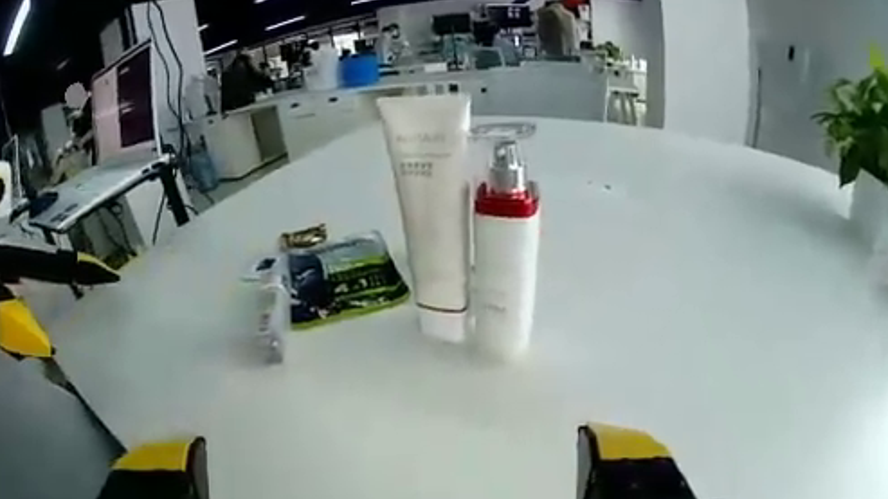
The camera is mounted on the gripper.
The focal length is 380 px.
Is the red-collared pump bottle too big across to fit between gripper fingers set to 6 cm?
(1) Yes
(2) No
(2) No

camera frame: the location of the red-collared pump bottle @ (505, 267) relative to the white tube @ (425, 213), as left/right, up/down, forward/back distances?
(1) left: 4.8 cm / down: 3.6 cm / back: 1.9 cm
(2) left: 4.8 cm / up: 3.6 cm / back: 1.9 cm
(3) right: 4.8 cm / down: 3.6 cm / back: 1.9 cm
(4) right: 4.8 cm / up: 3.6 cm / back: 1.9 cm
(3) right: 4.8 cm / down: 3.6 cm / back: 1.9 cm

